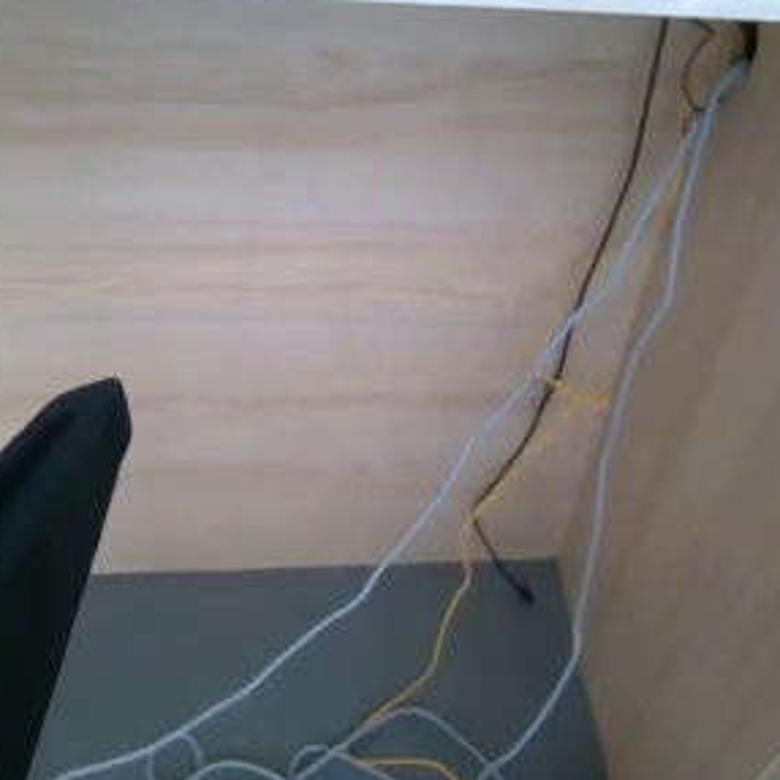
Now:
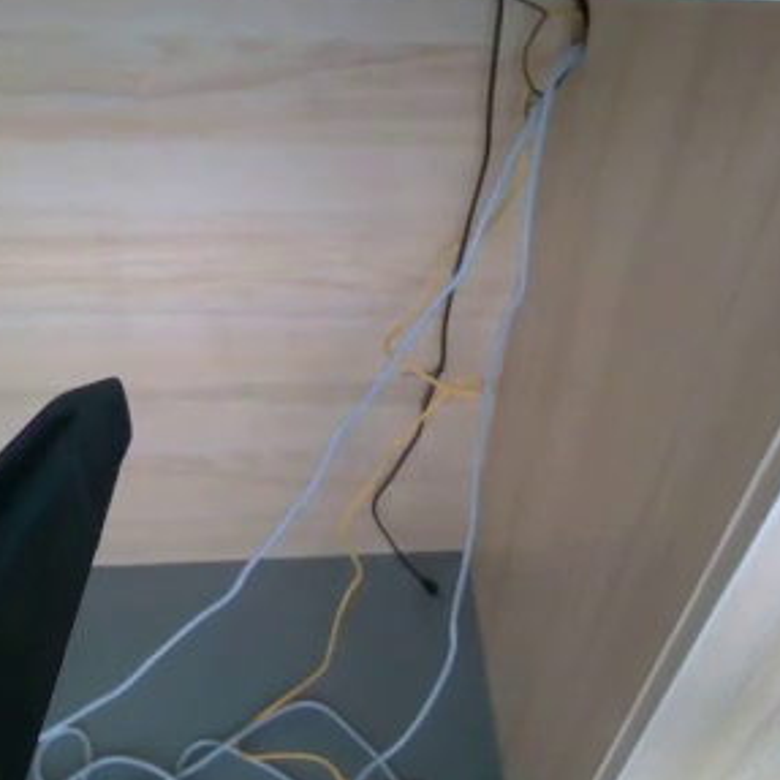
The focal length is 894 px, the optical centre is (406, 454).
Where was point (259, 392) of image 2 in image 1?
[377, 400]
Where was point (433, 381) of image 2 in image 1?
[563, 391]
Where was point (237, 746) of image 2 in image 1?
[347, 751]
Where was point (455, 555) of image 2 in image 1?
[551, 563]
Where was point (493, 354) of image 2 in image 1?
[611, 364]
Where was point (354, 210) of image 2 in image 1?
[495, 222]
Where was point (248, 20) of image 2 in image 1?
[416, 35]
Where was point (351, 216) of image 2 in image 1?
[491, 227]
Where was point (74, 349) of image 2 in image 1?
[201, 356]
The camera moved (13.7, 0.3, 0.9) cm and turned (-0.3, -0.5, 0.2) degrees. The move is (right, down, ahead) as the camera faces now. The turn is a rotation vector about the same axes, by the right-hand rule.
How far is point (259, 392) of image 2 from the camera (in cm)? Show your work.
Same point in image 1: (377, 400)
Lens distortion: small
With the camera's turn undone = (377, 400) rotated by (0.3, 0.5, -0.2) degrees = (385, 395)
Shift in x = 385 − 259 = 126 px
Pixels from centre = 385 − 406 = -21 px
Depth = (focal length × move right − pixels from centre × move ahead) / shift = (894 × 13.7 − (-21) × 0.9) / 126 = (12247.8 − (-18.9)) / 126 = 12266.7 / 126 = 97.4 cm
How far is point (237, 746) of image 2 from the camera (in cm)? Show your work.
Same point in image 1: (347, 751)
Lens distortion: small
With the camera's turn undone = (347, 751) rotated by (0.3, 0.5, -0.2) degrees = (356, 746)
Shift in x = 356 − 237 = 119 px
Pixels from centre = 356 − 406 = -50 px
Depth = (focal length × move right − pixels from centre × move ahead) / shift = (894 × 13.7 − (-50) × 0.9) / 119 = (12247.8 − (-45)) / 119 = 12292.8 / 119 = 103.3 cm
